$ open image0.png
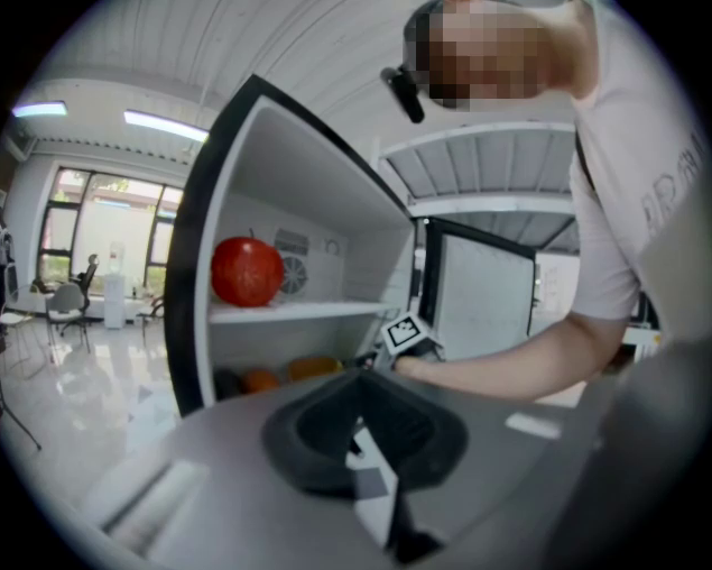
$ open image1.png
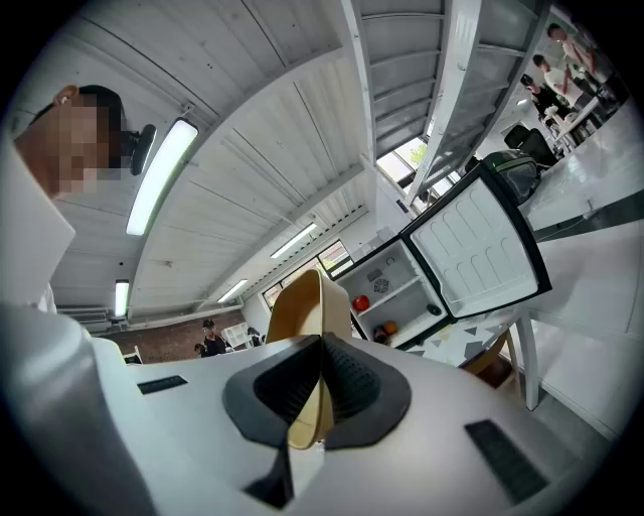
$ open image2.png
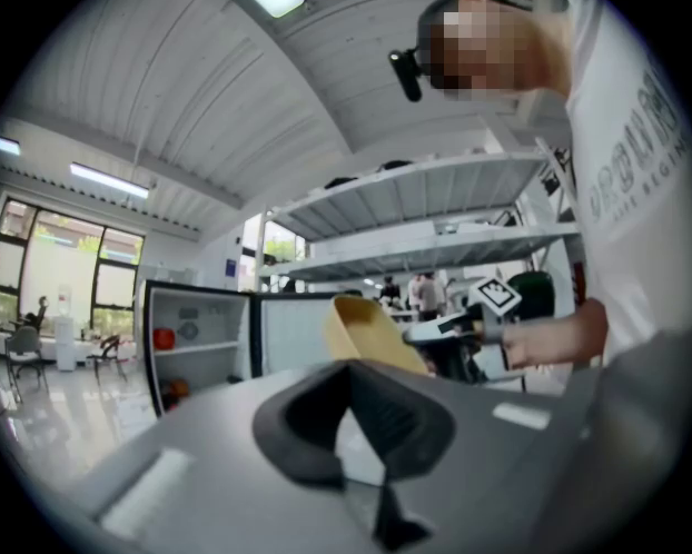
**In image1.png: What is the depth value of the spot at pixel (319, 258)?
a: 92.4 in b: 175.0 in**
b

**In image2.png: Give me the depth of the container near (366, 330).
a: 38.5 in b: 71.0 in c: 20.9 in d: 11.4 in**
d

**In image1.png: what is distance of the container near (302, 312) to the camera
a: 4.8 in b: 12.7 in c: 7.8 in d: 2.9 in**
c

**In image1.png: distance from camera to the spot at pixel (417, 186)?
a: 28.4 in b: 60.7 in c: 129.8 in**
a

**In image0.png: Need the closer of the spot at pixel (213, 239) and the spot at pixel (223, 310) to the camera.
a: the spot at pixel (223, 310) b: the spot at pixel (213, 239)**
b

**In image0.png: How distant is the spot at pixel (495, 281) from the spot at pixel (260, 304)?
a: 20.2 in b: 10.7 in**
a

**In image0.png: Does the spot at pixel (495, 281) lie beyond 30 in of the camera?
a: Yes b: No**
b

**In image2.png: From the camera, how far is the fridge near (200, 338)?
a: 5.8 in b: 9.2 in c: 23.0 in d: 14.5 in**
c

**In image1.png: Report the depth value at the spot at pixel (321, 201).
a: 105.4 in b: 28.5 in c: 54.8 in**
a

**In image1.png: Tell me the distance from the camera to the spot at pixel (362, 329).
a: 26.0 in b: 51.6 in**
a

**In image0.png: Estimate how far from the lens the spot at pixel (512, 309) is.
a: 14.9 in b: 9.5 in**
a

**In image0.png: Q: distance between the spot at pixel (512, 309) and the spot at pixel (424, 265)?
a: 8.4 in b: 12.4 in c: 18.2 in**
b

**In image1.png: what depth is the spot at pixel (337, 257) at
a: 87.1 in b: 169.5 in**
b

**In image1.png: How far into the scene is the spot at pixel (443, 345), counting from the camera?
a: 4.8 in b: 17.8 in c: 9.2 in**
b

